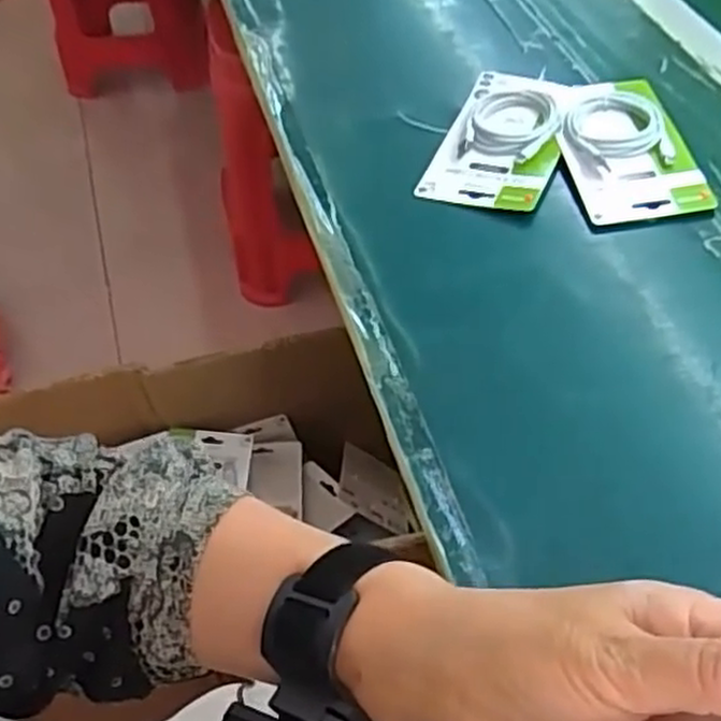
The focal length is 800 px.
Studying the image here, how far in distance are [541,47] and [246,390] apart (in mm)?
497

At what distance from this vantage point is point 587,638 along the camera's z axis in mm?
226

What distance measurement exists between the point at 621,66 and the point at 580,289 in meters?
0.341

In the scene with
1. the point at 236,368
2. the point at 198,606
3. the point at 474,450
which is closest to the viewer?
the point at 198,606

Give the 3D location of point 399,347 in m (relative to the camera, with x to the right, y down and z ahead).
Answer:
(0.030, -0.005, 0.551)

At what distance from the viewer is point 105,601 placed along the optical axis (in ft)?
1.059

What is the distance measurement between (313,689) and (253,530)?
7.0 centimetres

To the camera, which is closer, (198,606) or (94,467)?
(198,606)

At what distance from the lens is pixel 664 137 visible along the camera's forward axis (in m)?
0.658

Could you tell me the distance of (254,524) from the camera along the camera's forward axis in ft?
1.066

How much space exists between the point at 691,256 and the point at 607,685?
1.447ft

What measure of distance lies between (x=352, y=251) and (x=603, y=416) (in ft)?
0.771

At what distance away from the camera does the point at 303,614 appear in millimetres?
281

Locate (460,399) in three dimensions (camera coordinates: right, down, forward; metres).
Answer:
(0.069, 0.029, 0.520)

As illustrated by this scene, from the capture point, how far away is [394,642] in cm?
25.9

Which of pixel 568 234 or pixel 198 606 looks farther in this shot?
pixel 568 234

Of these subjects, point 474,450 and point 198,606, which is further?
point 474,450

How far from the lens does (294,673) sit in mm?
282

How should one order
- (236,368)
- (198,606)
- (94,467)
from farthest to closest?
(236,368), (94,467), (198,606)

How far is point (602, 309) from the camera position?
543mm

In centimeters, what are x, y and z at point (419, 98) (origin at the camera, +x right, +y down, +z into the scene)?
(6.0, -23.1, 75.1)

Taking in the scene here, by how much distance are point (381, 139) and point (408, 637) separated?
0.553 meters

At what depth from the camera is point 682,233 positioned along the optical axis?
60.2 cm
